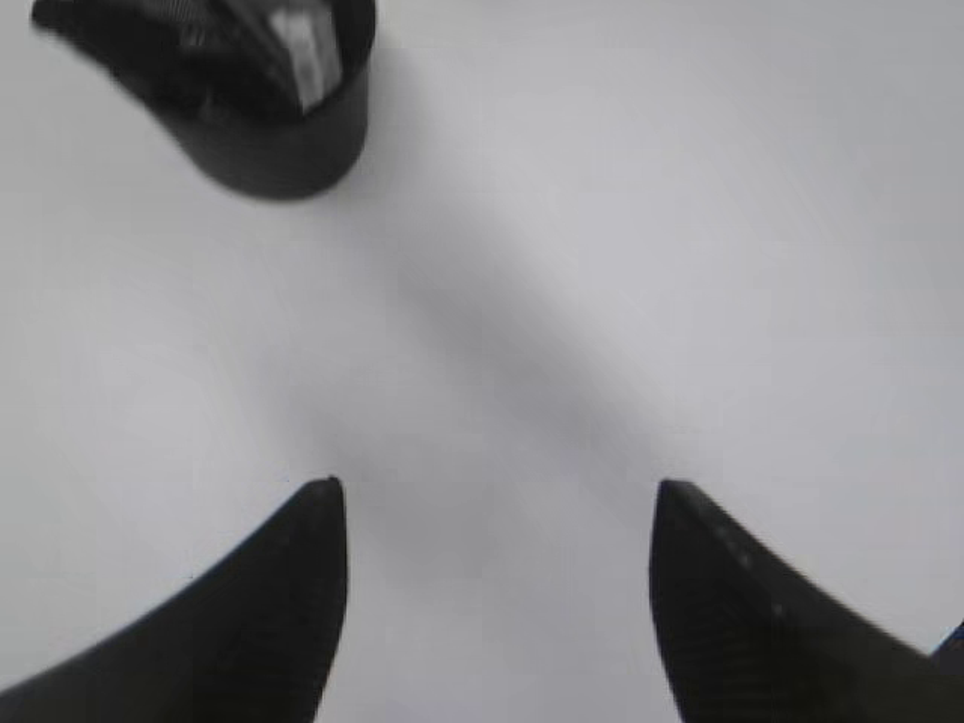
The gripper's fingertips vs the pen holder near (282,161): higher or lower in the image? lower
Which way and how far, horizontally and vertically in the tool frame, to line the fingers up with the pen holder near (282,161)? left: 6.6cm and up: 4.0cm
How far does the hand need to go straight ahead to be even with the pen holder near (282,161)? 13.8cm
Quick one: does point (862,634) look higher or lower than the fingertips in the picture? lower
